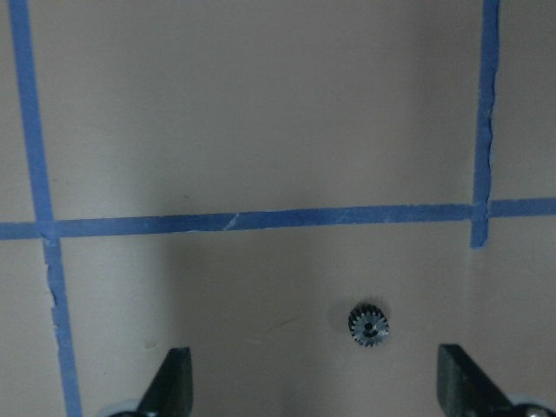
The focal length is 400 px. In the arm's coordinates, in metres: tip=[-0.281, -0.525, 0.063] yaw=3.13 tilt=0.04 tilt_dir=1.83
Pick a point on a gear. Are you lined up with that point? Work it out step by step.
Gear: pixel (369, 327)
Going straight down, the gripper lands at: (301, 290)
Gap right in the image ~ 0.039 m
Gap up in the image ~ -0.024 m
Image right, in the arm's axes = (cos(yaw), sin(yaw)) = (cos(3.13), sin(3.13)) = (-1.000, 0.012)
Image up, in the arm's axes = (-sin(yaw), cos(yaw)) = (-0.012, -1.000)
Move = gap right * image right + gap up * image up = 0.039 * (-1.000, 0.012) + (-0.024) * (-0.012, -1.000) = (-0.039, 0.024) m
Goal = tip + move = (-0.281, -0.525) + (-0.039, 0.024) = (-0.320, -0.501) m
Distance to move = sqrt((-0.039)**2 + 0.024**2) = 0.046 m
Lined up (within 0.02 m)? 0.046 >= 0.02, so no
